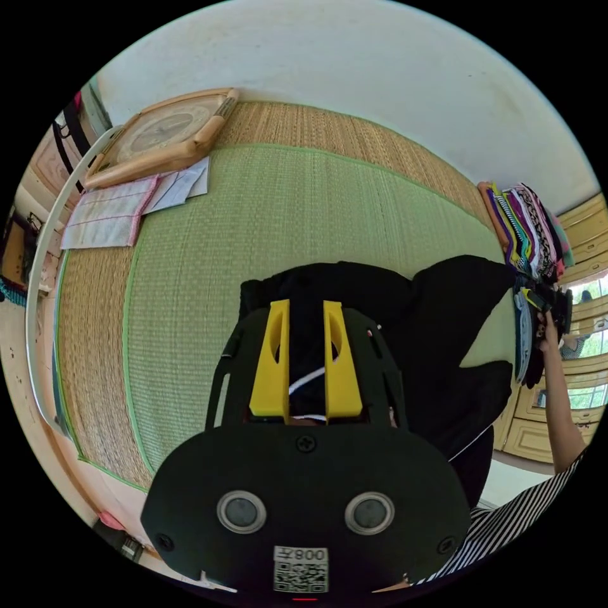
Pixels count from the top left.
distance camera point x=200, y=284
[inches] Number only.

10.5

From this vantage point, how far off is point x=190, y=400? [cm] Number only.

23.7

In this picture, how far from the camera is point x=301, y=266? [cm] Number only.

29.8

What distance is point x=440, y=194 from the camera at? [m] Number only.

0.454

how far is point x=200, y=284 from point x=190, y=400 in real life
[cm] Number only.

19.7

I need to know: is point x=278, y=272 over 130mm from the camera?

yes

